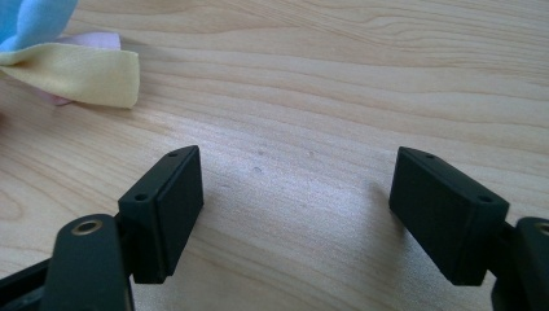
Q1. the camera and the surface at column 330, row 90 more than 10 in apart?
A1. No

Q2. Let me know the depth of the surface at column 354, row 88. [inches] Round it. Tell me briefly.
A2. The surface at column 354, row 88 lies at roughly 5 in from the camera.

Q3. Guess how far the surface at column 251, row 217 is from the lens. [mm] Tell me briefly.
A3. In this image, the depth of the surface at column 251, row 217 is roughly 101 mm.

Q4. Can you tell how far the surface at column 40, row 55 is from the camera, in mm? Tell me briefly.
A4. The surface at column 40, row 55 appears at a camera distance of 96 mm.

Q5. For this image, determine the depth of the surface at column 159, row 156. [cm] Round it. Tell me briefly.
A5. The camera is separated from the surface at column 159, row 156 by 11 cm.

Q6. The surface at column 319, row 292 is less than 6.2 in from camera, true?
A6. Yes

